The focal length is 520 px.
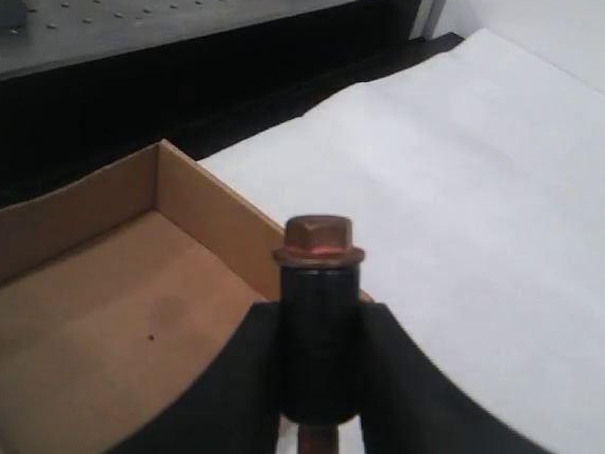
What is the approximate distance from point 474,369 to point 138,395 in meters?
0.17

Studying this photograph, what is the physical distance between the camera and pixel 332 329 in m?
0.11

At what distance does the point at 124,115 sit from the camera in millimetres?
364

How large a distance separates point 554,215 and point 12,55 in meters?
0.40

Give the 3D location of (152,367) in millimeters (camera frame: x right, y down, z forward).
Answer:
(-69, 65, 248)

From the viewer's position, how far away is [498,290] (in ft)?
1.11

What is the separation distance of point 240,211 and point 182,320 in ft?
0.20

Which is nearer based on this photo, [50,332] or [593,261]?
[50,332]

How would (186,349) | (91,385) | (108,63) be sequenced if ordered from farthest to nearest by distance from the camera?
1. (108,63)
2. (186,349)
3. (91,385)

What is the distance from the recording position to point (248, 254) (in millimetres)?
280

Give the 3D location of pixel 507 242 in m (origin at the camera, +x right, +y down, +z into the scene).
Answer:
(0.148, 0.011, 0.374)

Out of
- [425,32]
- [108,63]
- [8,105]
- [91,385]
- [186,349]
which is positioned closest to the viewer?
[91,385]

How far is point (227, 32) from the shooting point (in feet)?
1.31

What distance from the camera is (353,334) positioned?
11.0 centimetres

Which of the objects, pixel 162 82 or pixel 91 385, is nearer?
pixel 91 385

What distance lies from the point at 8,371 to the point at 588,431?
0.28 metres

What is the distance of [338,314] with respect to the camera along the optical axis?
0.11m

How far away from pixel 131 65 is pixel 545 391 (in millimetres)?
322

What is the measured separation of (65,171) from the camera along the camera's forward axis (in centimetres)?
34.5

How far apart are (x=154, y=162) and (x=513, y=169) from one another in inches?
12.16

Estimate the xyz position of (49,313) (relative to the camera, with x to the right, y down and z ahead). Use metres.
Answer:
(-0.120, 0.041, 0.254)

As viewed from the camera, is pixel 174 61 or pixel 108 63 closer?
pixel 108 63

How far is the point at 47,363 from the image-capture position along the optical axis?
0.24 meters
